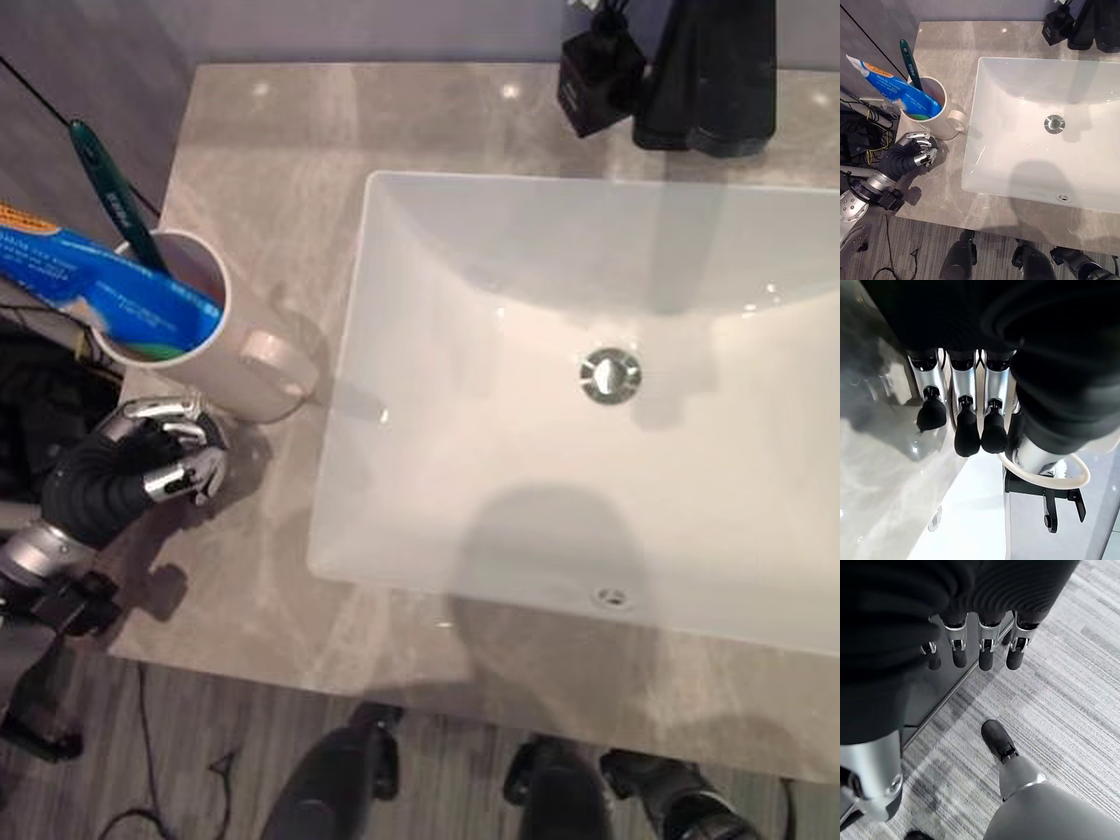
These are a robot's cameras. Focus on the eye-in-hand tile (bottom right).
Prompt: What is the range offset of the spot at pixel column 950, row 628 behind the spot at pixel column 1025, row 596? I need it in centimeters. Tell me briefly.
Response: The spot at pixel column 950, row 628 is 4.7cm farther back.

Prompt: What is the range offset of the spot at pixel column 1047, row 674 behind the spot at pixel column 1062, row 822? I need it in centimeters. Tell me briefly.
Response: The spot at pixel column 1047, row 674 is 44.3cm farther back.

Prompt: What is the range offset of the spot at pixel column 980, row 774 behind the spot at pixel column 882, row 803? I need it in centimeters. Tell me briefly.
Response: The spot at pixel column 980, row 774 is 44.9cm farther back.

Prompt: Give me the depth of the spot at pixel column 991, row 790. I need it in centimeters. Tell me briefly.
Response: 53.3cm or so.

